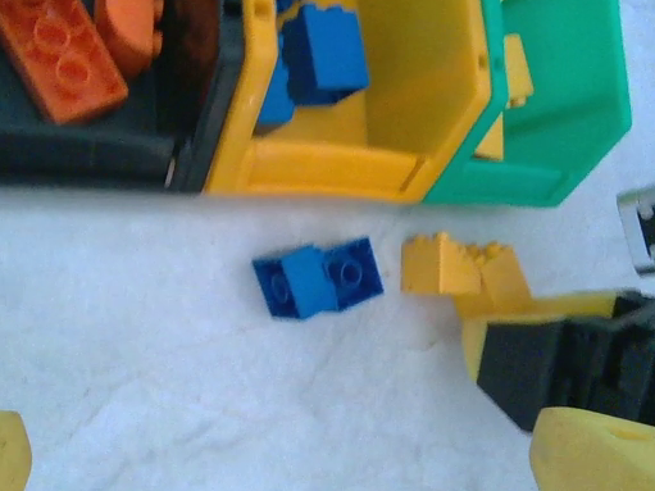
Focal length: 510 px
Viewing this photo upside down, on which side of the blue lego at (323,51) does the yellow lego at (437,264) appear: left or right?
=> left
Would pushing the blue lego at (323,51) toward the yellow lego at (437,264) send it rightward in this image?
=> yes
